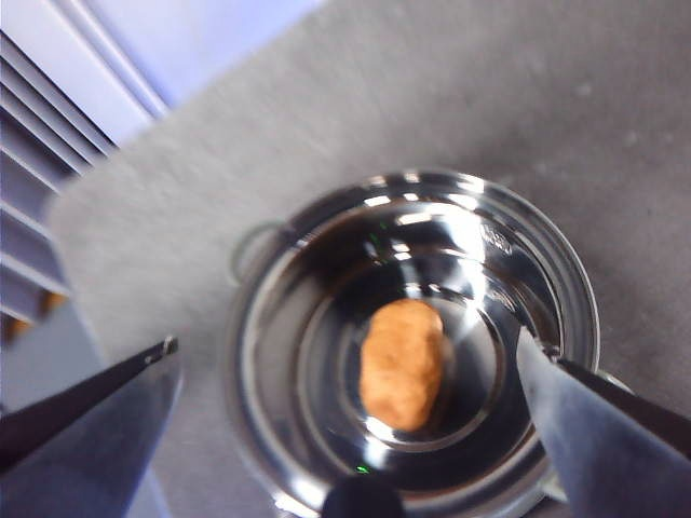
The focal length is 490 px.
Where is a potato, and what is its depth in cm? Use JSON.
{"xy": [402, 364], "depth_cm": 32.5}
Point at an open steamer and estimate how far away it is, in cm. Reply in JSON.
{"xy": [313, 270], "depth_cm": 38.7}
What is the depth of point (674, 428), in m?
0.087
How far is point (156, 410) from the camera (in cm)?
11.3
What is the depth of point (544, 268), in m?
0.310
